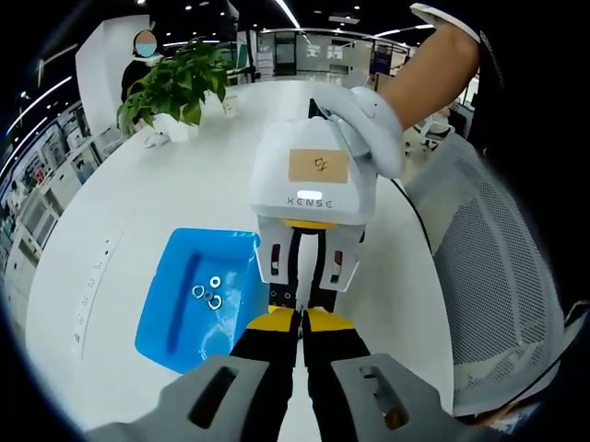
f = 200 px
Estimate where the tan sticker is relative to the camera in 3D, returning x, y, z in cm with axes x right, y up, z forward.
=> (0.5, 2.5, 8.3)
